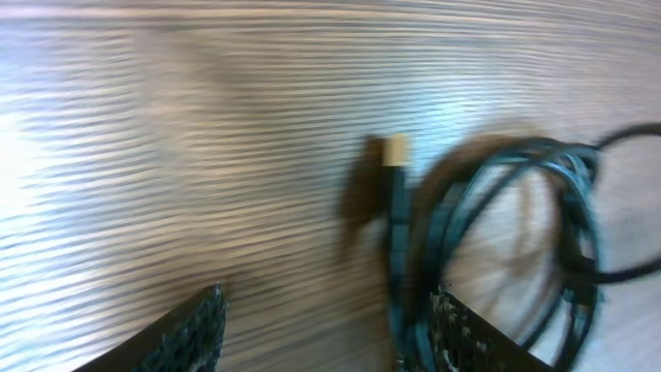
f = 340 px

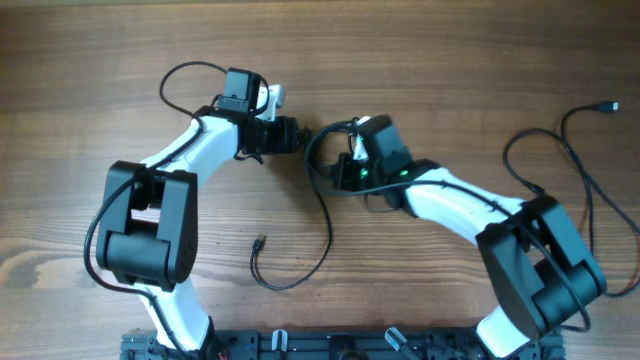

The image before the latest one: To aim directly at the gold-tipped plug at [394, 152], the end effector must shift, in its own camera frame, up.
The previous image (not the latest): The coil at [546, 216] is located 0.140 m from the end effector's fingertips.
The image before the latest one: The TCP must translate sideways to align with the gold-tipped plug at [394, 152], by 0.023 m right.
